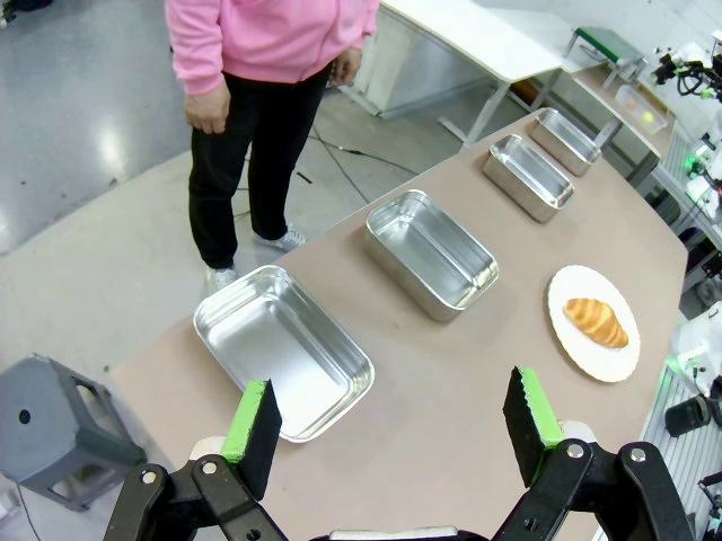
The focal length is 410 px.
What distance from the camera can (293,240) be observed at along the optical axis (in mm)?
1568

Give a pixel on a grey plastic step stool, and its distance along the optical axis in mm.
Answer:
(51,435), 650 mm

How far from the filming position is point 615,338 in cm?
59.8

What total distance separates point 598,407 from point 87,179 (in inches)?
77.79

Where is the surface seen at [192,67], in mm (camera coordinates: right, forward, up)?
(-306, 633, 380)

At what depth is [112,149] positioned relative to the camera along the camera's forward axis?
163.3 cm

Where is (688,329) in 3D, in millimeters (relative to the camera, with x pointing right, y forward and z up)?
(871, 834, -141)

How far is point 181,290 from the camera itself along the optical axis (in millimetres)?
1390

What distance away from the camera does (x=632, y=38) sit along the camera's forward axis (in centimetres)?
236.6

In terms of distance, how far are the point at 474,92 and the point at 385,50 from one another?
110.1 centimetres

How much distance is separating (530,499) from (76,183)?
198.2 centimetres

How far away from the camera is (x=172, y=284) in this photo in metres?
1.39

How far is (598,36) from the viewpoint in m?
1.52

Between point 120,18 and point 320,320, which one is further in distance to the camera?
point 120,18

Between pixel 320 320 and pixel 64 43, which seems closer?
pixel 320 320

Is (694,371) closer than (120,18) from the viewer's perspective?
Yes

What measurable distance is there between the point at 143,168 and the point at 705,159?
9.041 feet

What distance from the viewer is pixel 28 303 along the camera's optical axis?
116.9 cm
